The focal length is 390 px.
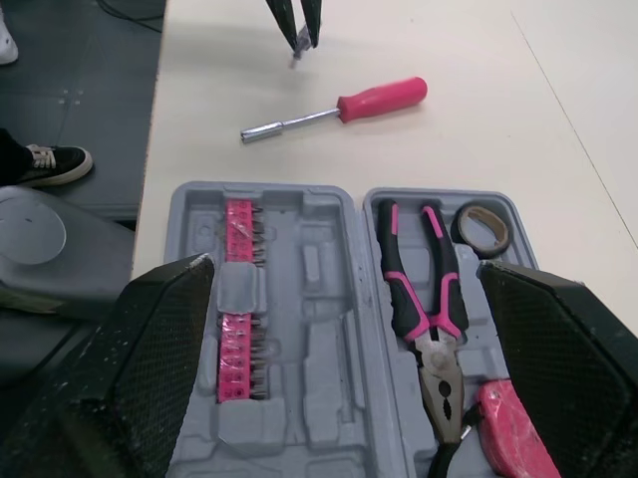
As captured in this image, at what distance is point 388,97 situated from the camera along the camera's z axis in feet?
1.107

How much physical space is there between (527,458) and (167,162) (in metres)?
0.302

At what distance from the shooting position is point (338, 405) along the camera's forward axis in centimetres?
21.1

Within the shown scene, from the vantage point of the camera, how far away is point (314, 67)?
14.61 inches

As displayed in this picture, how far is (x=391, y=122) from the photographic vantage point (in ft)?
1.136

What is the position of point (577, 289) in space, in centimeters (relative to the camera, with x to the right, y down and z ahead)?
(4.8, 0.9, 7.1)

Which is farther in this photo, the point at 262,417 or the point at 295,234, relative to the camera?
the point at 295,234

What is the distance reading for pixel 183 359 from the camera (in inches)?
3.13

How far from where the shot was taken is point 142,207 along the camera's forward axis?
0.273 meters

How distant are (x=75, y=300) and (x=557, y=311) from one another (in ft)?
1.223

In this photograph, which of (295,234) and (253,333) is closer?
(253,333)

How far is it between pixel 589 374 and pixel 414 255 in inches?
8.22

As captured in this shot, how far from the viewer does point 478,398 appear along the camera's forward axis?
0.229 meters

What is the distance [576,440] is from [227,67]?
373 mm

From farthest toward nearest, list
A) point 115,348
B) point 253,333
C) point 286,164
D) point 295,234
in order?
point 286,164, point 295,234, point 253,333, point 115,348

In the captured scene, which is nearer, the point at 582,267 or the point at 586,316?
the point at 586,316

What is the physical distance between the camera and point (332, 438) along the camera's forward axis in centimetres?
20.3

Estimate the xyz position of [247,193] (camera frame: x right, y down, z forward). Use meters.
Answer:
(-0.049, -0.033, 0.267)

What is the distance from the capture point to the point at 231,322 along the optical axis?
0.726 feet

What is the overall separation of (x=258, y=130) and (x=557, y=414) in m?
0.288

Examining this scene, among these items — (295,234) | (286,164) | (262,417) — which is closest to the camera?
(262,417)

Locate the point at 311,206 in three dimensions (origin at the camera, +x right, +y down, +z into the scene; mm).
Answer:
(-5, -24, 269)

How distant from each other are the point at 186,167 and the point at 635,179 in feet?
1.374
